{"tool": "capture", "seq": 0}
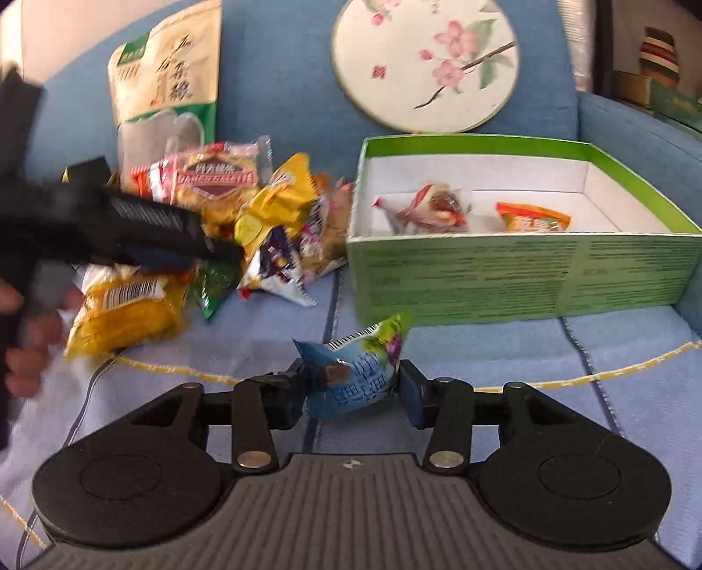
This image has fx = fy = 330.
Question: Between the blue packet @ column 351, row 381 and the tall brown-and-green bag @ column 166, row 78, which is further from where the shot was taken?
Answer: the tall brown-and-green bag

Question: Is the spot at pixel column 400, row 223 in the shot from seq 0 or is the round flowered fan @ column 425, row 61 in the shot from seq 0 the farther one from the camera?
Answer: the round flowered fan @ column 425, row 61 in the shot from seq 0

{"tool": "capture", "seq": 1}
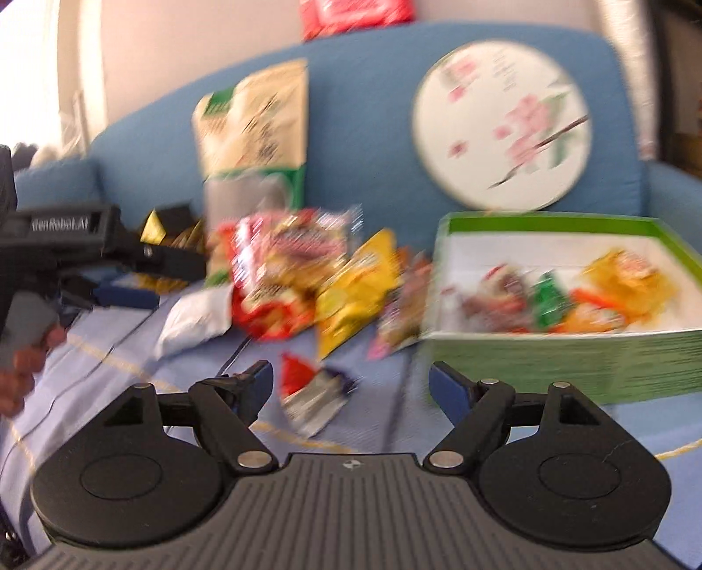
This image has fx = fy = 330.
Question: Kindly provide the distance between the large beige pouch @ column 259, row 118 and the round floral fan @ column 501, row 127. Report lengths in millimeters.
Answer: ~286 millimetres

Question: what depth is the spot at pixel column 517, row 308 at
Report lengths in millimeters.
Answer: ~253 millimetres

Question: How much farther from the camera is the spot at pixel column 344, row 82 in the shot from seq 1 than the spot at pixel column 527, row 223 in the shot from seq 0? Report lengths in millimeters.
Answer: 132 millimetres

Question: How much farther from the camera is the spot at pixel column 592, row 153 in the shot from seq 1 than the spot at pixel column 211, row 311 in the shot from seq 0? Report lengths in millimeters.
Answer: 66 millimetres

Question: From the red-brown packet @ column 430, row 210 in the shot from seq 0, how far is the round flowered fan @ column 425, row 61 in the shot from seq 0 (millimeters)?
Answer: ~174 millimetres

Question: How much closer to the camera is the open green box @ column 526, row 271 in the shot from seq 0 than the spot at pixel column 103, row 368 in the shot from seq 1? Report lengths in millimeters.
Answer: 98 millimetres

